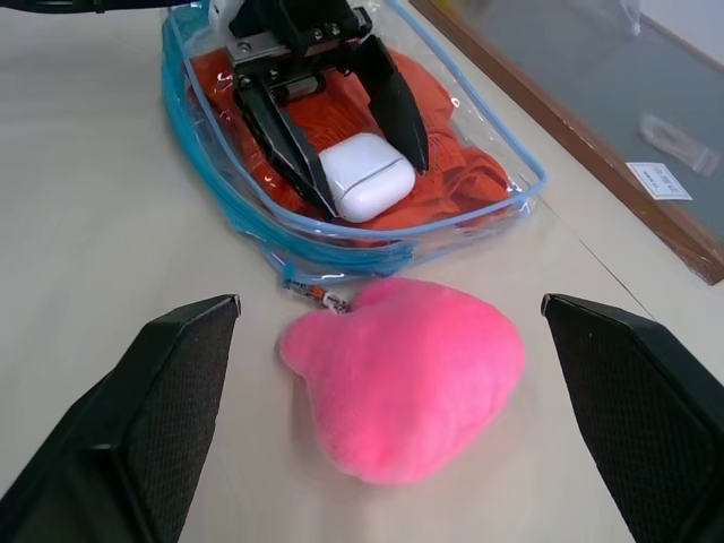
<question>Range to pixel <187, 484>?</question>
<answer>7.2 centimetres.</answer>
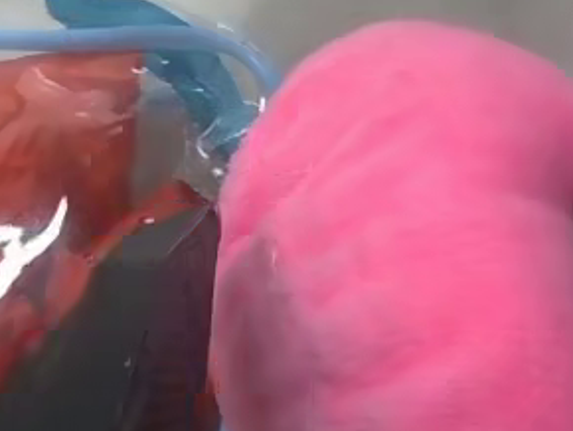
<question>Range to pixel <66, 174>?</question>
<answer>15.8 centimetres.</answer>
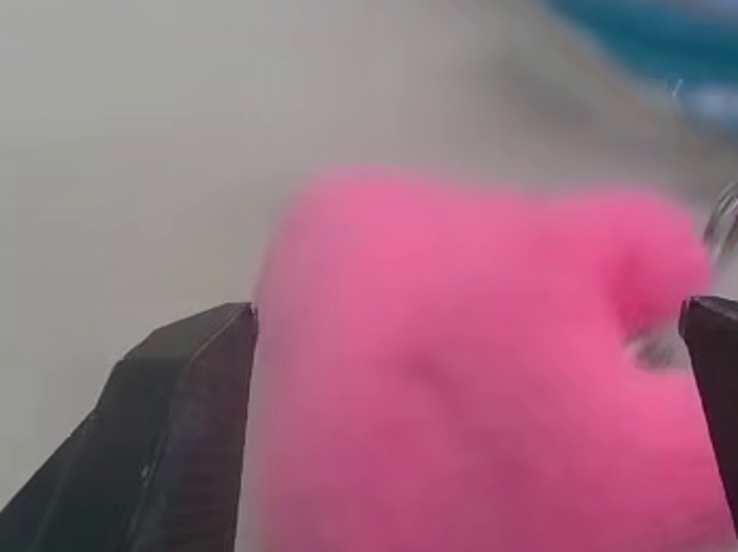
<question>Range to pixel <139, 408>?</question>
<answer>7.1 centimetres.</answer>
